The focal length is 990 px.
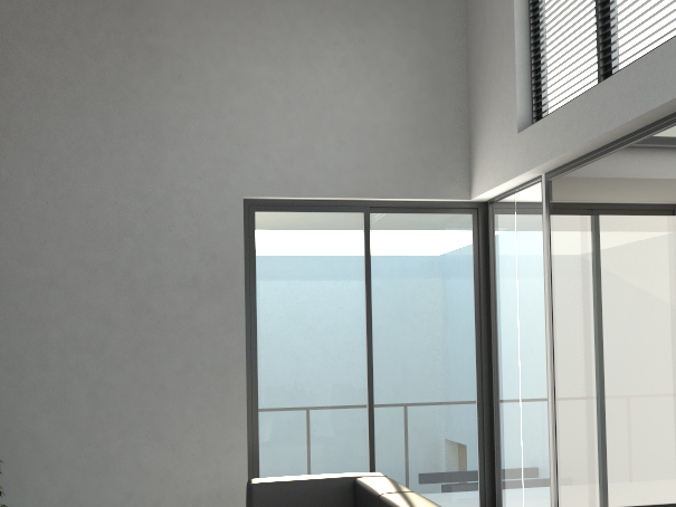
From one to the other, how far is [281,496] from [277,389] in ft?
5.15

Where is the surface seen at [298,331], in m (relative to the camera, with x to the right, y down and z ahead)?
(-0.31, 0.62, 7.88)

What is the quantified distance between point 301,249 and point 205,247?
30.0 inches

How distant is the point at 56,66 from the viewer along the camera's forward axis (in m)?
7.66

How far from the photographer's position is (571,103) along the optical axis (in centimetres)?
609

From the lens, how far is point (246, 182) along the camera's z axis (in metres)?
7.82

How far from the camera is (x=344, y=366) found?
791 cm

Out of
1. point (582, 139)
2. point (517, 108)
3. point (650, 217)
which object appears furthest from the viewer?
point (517, 108)

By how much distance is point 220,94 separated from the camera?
25.8 ft

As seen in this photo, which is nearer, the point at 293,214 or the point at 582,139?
the point at 582,139

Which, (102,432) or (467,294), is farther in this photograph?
(467,294)

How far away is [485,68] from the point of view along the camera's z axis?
7753 millimetres

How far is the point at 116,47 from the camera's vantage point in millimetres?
7755

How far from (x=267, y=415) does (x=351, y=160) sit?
2.14 m

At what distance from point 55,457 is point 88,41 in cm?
312

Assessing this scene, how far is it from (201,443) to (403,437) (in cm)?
162

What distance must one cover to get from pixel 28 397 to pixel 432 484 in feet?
10.5

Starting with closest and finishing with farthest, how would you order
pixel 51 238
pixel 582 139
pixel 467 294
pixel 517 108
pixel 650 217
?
pixel 650 217 → pixel 582 139 → pixel 517 108 → pixel 51 238 → pixel 467 294

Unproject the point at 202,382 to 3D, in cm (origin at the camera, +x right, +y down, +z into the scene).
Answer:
(-103, 99, 761)

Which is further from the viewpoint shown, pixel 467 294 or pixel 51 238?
pixel 467 294

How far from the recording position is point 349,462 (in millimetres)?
7839

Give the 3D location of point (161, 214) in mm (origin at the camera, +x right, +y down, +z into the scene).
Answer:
(-1341, -290, 7683)

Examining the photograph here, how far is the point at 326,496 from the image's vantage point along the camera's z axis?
20.9 feet
